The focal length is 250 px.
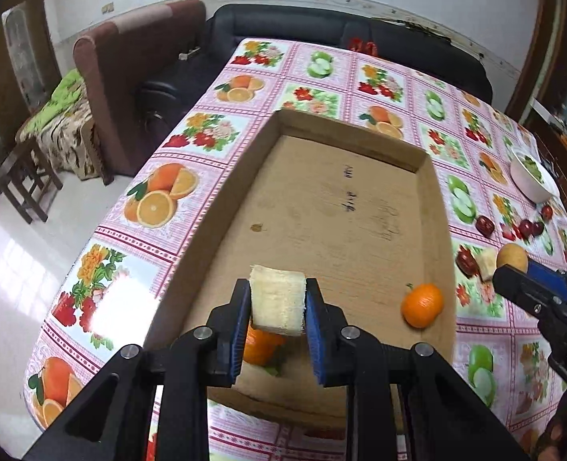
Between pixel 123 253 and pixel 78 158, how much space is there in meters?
1.595

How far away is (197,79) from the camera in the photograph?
987mm

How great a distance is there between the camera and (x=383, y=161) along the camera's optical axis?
29.7cm

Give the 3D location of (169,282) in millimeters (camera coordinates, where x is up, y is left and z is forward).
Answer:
(-35, 75, 148)

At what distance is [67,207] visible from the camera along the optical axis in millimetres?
1137

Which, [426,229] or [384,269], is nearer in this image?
[384,269]

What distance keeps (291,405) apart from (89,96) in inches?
54.77

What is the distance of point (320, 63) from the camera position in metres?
0.392

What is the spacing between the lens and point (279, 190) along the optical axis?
9.86 inches

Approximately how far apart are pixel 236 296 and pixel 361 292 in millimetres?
127

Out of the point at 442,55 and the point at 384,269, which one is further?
the point at 442,55

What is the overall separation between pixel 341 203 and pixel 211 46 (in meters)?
1.503

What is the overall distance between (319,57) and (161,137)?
109.4 centimetres

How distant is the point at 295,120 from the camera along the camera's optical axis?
29.4 centimetres

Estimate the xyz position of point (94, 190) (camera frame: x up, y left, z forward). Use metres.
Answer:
(0.243, 1.204, 1.213)

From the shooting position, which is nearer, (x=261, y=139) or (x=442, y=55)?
(x=261, y=139)

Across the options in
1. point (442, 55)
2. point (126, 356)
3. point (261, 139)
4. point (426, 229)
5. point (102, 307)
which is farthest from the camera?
point (442, 55)

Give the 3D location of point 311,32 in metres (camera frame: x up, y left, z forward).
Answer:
(1.113, -0.172, 1.051)

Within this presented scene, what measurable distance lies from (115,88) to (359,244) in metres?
1.269

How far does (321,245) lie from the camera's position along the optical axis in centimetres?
21.6

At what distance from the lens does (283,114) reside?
29.1cm

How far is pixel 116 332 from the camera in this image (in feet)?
0.500

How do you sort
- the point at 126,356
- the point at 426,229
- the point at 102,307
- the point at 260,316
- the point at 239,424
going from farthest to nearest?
the point at 426,229, the point at 102,307, the point at 239,424, the point at 260,316, the point at 126,356
